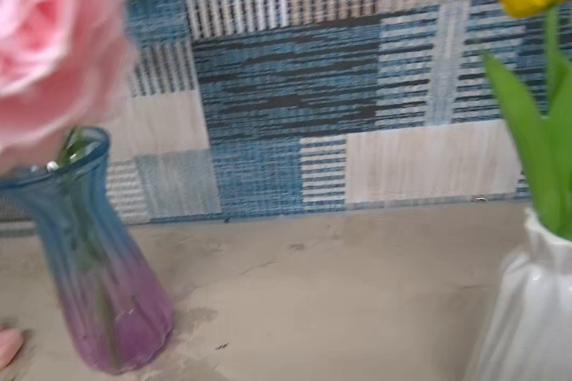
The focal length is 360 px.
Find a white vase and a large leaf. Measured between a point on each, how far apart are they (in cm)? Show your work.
White vase: at (560, 296), depth: about 19.7 cm
Large leaf: at (528, 129), depth: about 18.9 cm
Gap in the image plane: about 8.6 cm
Depth gap = 19.7 - 18.9 = 0.8 cm
Distance = sqrt(gap in the image plane^2 + depth gap^2) = sqrt(8.6^2 + 0.8^2) = 8.6 cm
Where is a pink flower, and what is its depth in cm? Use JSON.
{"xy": [0, 348], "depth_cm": 41.0}
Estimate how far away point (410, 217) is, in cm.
54.5
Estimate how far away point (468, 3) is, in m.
0.43
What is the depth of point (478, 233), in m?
0.50
